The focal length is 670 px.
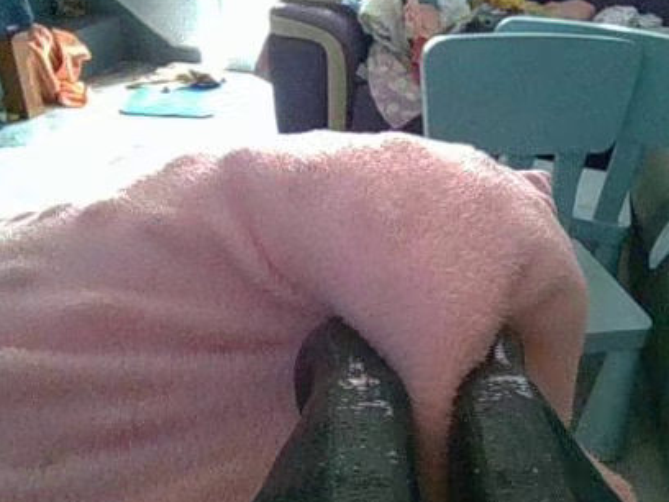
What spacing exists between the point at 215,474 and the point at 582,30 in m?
1.125

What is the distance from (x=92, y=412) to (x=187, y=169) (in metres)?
0.048

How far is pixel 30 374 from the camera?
0.114 metres

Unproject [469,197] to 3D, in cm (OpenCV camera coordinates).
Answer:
(1.8, -0.7, 8.9)

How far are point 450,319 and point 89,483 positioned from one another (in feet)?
0.207

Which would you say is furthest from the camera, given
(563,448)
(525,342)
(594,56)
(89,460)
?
(594,56)

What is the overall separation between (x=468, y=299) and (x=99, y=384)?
0.067 m

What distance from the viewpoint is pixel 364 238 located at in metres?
0.089

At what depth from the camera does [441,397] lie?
0.237 feet

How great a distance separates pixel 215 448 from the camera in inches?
4.05

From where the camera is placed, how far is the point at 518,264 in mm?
84

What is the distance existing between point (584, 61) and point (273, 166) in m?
1.054

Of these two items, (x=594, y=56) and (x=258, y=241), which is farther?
(x=594, y=56)

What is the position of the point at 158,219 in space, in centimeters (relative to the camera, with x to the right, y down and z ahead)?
(-3.2, -0.6, 12.6)

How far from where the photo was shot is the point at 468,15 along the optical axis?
5.667 ft

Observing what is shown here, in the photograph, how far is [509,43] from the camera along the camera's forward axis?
1010 mm

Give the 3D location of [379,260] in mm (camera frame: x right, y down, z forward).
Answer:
(6, 1, 86)

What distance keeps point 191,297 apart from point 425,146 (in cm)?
4.8

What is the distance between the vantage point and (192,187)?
0.124 meters

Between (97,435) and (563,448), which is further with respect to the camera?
(97,435)

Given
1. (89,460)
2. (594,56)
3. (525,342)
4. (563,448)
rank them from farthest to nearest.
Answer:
1. (594,56)
2. (89,460)
3. (525,342)
4. (563,448)

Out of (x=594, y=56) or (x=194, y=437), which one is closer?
(x=194, y=437)

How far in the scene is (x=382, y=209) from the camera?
90 millimetres
